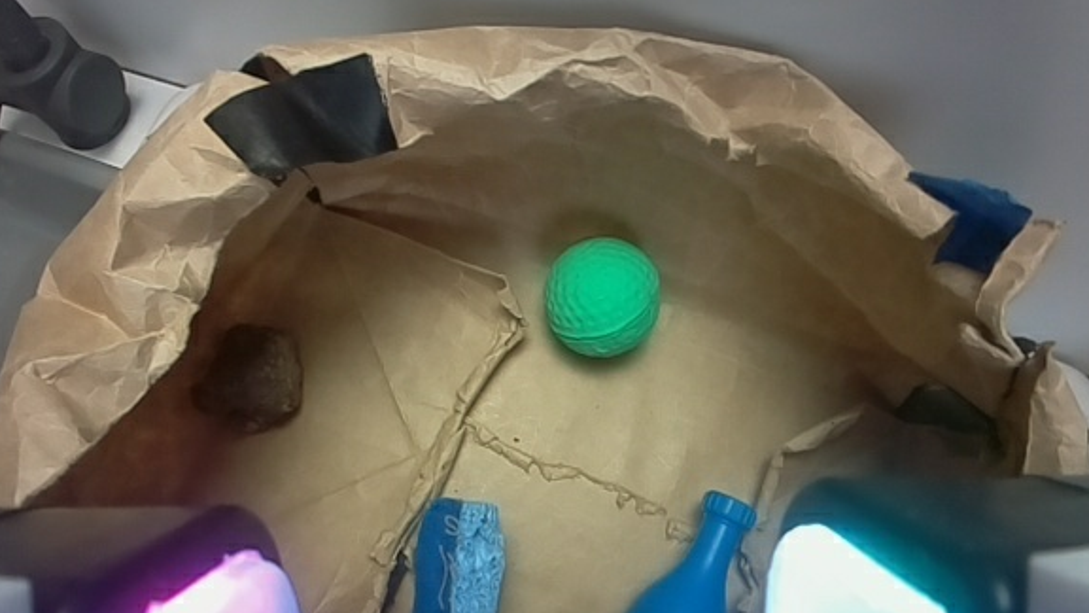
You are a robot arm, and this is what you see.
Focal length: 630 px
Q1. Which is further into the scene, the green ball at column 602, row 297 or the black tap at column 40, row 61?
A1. The black tap

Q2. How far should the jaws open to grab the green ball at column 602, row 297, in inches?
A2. About 1.5in

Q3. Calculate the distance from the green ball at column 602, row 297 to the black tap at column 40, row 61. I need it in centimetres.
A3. About 24.5cm

